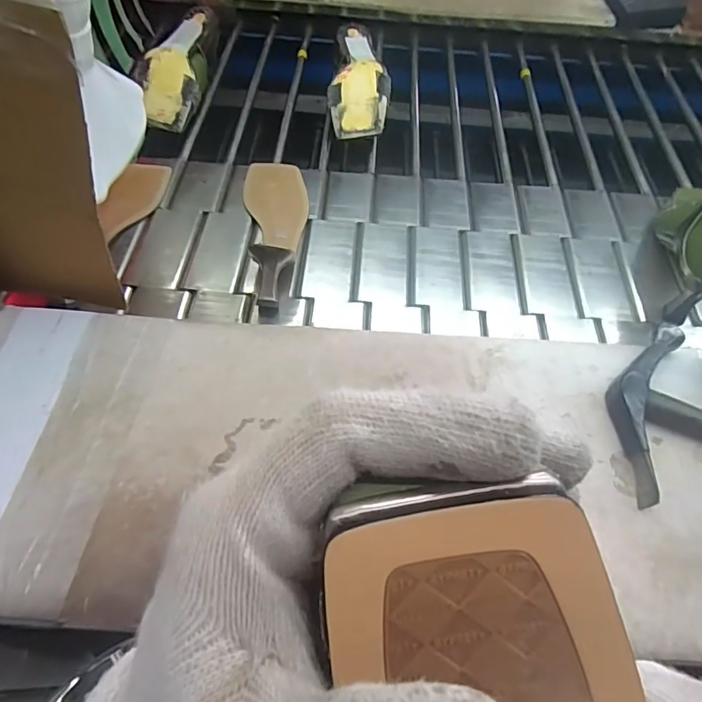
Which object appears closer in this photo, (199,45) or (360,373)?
(360,373)

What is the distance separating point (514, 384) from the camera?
42.5 centimetres

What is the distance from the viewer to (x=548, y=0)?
888mm

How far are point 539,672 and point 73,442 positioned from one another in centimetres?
35.8

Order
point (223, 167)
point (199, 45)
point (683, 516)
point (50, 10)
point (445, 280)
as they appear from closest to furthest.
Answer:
1. point (50, 10)
2. point (683, 516)
3. point (445, 280)
4. point (223, 167)
5. point (199, 45)

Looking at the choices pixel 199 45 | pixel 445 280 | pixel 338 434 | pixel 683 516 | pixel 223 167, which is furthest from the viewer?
pixel 199 45

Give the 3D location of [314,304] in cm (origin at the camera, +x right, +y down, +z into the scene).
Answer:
(-4.0, -5.2, 53.4)

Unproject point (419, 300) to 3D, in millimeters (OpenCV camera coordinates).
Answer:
(76, -57, 542)

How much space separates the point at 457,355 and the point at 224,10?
791 millimetres

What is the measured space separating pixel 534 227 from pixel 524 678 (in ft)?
1.884

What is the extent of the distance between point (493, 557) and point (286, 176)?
23.36 inches

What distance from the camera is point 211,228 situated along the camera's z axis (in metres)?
0.591

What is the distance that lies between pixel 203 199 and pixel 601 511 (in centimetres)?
54.7

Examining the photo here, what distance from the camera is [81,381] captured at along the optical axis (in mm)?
403

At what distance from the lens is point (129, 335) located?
0.429m

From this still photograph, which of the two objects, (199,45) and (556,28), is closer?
(199,45)

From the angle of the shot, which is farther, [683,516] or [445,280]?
[445,280]

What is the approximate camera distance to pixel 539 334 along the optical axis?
0.526 meters

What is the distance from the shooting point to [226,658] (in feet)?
0.370

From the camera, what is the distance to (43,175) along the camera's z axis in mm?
361

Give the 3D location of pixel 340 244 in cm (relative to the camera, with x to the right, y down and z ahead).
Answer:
(-1.3, -12.7, 58.0)

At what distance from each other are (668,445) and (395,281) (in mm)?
306

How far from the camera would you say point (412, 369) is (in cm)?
42.6
